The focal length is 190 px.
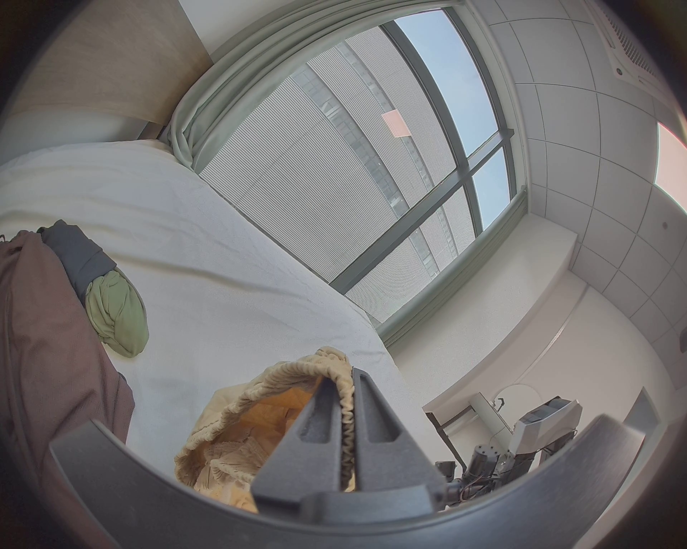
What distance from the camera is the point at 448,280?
182.5 centimetres

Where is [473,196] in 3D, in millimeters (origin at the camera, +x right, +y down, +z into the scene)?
(1323, -794, 1567)

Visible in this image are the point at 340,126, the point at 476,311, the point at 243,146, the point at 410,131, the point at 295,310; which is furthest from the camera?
the point at 476,311

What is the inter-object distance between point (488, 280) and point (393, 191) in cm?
157.7

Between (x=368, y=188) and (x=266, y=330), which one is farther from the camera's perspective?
(x=368, y=188)

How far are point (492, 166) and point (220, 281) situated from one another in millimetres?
2540

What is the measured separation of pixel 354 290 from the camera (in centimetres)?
157.4

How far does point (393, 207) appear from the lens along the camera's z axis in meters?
1.448

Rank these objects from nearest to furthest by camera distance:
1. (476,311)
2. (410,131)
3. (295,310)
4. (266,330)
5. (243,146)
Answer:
(266,330) → (295,310) → (243,146) → (410,131) → (476,311)

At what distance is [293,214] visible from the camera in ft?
3.923

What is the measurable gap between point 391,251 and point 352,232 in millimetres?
356

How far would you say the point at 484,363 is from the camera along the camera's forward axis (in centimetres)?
160.5

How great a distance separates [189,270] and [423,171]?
1.669 meters

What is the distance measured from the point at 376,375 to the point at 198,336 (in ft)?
2.630

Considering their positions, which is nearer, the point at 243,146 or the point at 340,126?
the point at 243,146

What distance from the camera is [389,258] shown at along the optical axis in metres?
1.542

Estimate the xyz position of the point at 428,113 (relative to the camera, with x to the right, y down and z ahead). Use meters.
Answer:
(0.665, -1.269, 1.084)

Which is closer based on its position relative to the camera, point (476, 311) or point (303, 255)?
point (303, 255)

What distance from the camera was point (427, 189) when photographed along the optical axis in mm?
1472

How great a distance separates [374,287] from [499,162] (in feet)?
6.754

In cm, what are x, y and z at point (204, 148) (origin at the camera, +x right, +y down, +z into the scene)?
(-71.0, -64.9, 69.2)

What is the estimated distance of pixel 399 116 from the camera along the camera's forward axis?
1041mm

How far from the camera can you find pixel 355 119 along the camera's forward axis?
97.8 cm
